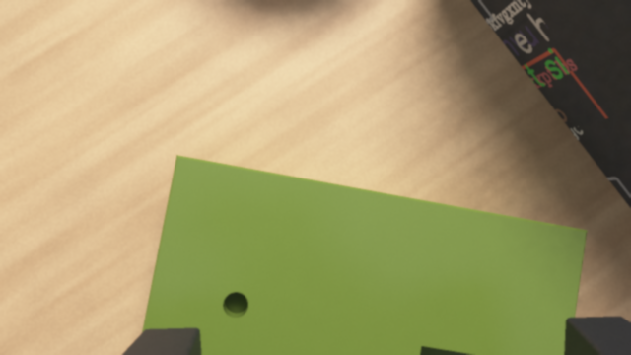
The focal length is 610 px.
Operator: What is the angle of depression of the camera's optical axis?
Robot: Approximately 84°.
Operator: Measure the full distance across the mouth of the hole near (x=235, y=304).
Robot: Approximately 0.5 centimetres.
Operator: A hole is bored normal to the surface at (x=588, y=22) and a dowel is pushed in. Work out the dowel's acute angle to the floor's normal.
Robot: Approximately 90°.
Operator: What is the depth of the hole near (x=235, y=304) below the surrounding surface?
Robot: Approximately 0.7 centimetres.
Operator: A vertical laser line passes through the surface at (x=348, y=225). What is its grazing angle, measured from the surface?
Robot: Approximately 90°.
